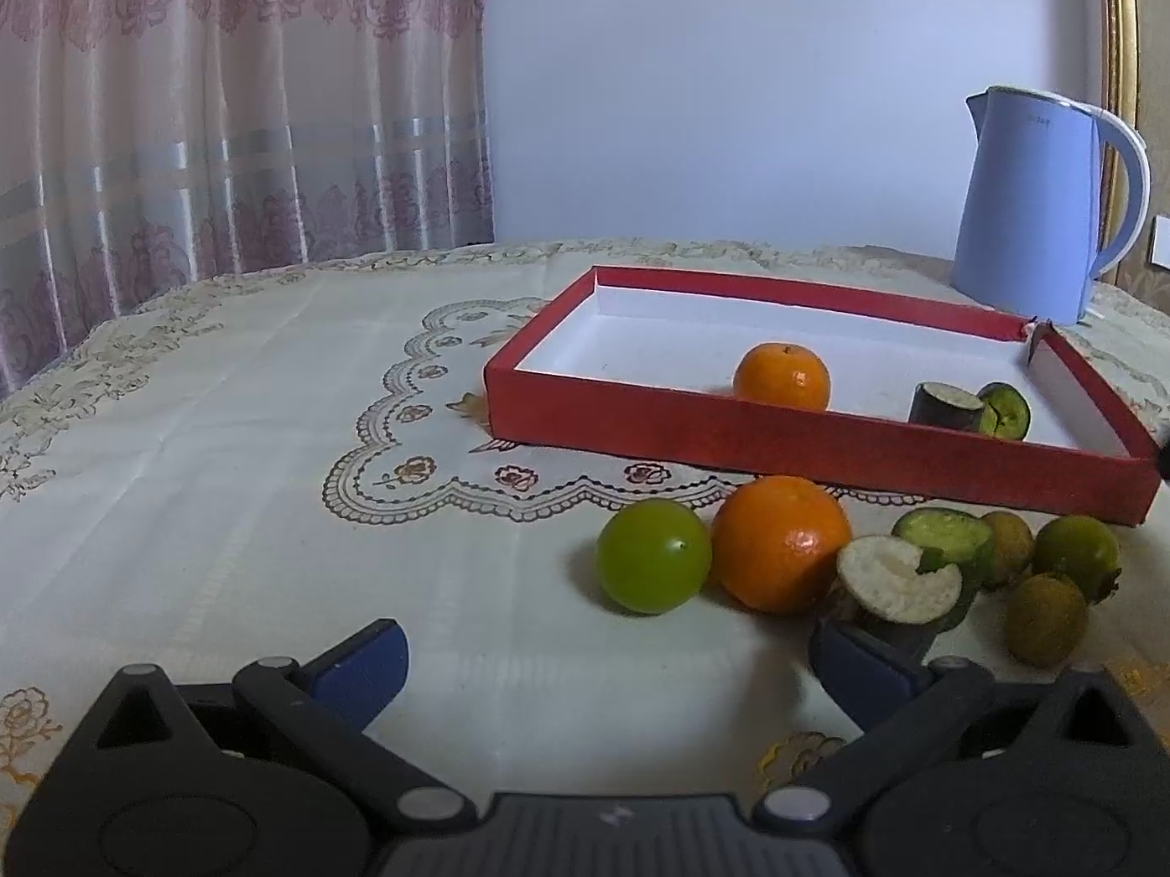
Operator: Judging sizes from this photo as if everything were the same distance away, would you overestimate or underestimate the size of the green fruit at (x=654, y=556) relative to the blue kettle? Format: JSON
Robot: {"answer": "overestimate"}
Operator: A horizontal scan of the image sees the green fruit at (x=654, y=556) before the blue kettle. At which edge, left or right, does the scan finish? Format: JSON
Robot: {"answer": "right"}
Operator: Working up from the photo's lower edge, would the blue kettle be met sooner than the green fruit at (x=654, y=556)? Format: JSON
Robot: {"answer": "no"}
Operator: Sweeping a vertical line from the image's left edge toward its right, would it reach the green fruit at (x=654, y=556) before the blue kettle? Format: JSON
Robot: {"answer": "yes"}
